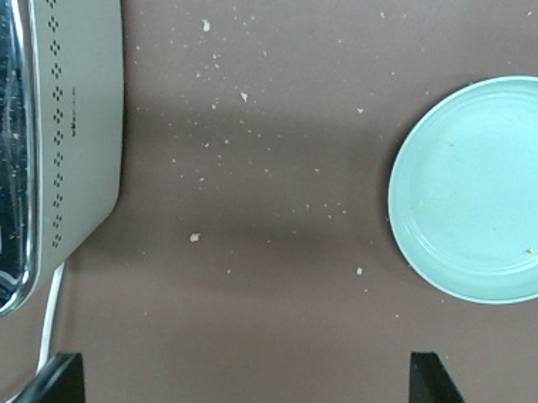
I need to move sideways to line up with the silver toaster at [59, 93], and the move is 120 mm to the left.
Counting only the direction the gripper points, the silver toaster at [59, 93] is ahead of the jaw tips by 163 mm.
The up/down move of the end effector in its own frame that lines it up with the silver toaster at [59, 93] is 85 mm up.
